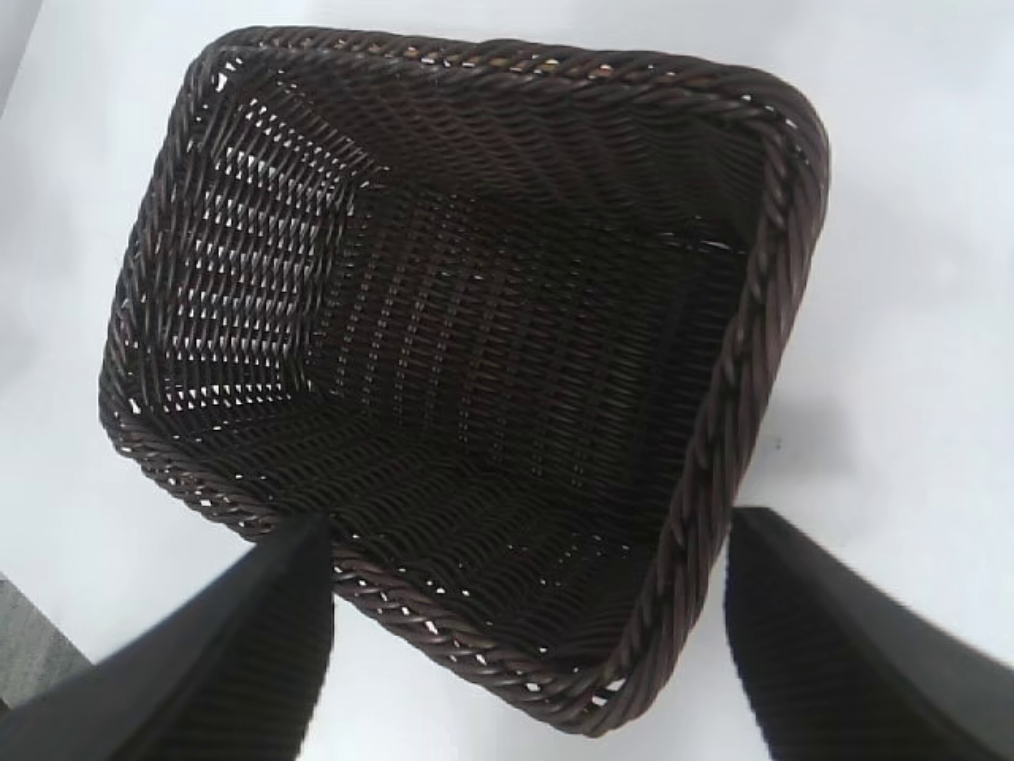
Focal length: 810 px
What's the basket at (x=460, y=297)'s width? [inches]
~7.4in
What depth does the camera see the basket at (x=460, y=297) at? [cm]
~37.8cm
